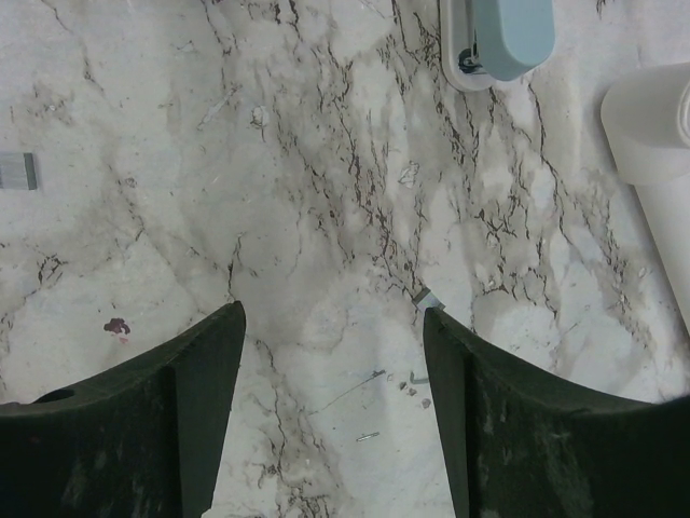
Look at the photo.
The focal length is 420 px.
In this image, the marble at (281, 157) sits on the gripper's left.
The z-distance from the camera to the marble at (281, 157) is eighteen centimetres.
